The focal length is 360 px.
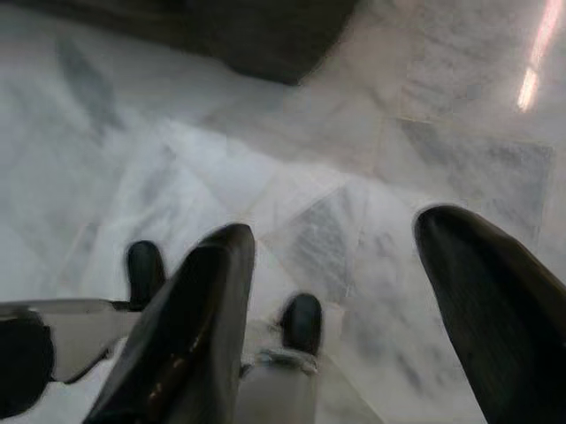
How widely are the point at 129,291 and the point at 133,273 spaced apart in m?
0.038

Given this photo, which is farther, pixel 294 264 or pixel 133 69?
pixel 133 69

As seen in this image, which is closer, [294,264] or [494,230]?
[494,230]

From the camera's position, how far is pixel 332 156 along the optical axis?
640 mm

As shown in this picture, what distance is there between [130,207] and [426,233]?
2.154 ft

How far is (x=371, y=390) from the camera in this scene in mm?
614

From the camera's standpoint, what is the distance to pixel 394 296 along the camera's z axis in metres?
0.617

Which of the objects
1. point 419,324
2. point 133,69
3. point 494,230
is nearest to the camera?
point 494,230

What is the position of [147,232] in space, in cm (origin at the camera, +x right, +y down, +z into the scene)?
(-25.0, 4.8, 66.1)

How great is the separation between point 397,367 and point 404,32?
1.948ft

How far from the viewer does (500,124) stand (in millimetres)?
618

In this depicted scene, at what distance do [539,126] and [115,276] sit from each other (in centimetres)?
80.5

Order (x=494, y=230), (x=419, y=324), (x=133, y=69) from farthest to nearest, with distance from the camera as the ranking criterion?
(x=133, y=69), (x=419, y=324), (x=494, y=230)

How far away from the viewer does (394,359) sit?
612 millimetres

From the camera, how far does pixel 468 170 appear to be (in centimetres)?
62.0

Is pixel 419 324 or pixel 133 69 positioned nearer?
pixel 419 324

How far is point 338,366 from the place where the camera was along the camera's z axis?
2.035 feet

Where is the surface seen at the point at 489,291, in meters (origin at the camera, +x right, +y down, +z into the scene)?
(0.039, 0.016, 0.066)

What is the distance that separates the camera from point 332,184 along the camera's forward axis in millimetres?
638

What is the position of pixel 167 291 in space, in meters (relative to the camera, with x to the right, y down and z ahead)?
(-0.021, 0.015, 0.064)

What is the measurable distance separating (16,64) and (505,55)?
1.038 metres

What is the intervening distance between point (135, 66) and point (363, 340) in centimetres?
71.5

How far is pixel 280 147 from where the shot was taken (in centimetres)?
64.9
